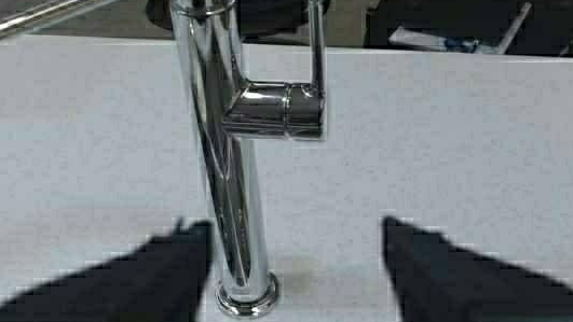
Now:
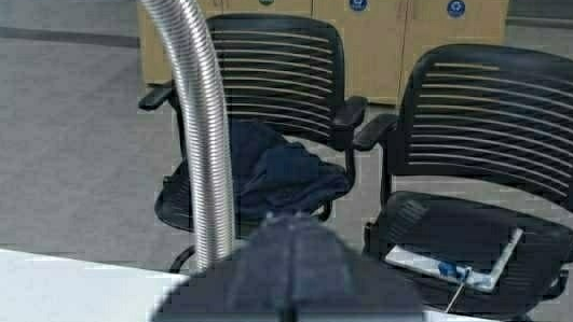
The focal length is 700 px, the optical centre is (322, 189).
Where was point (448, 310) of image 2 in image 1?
hidden
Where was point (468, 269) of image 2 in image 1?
[476, 43]
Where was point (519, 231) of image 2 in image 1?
[528, 5]
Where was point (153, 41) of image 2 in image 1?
out of view
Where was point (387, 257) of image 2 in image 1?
[391, 38]
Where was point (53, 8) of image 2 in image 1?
out of view
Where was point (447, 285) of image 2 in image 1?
hidden
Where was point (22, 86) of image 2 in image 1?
out of view
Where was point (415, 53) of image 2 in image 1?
out of view
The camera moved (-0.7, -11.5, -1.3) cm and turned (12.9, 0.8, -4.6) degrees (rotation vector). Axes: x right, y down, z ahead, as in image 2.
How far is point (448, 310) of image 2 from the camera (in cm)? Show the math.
In image 1: hidden, so can't triangulate
Estimated depth: about 138.7 cm
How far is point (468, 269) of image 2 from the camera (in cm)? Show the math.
In image 1: (476, 43)
Lens distortion: small
Corrected for the turn = (476, 43) rotated by (-12.9, -0.8, 4.6) degrees = (468, 215)
Parallax in y = 215 - 269 = -54 px
Pixels from centre = 215 - 189 = 26 px
Depth = (focal length * move down - pixels from centre * move ahead) / parallax = (700 * (-11.5) - 26 * (-1.3)) / (-54) = (-8050 - (-33.8)) / (-54) = -8016.2 / (-54) = 148.4 cm
